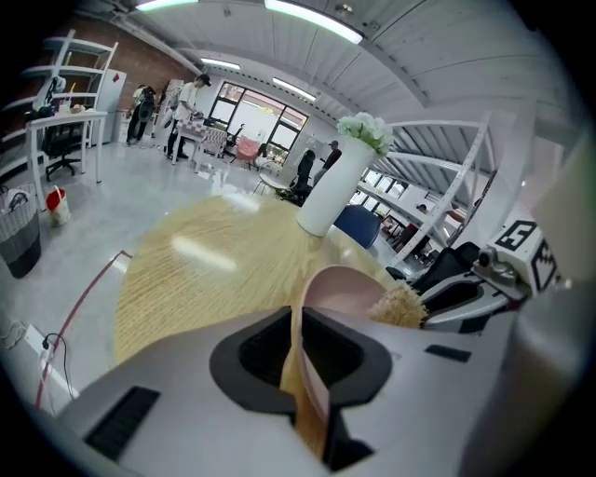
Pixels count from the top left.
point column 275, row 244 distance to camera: 241 millimetres
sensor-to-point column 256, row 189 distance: 2888 millimetres
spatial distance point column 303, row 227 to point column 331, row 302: 212 millimetres
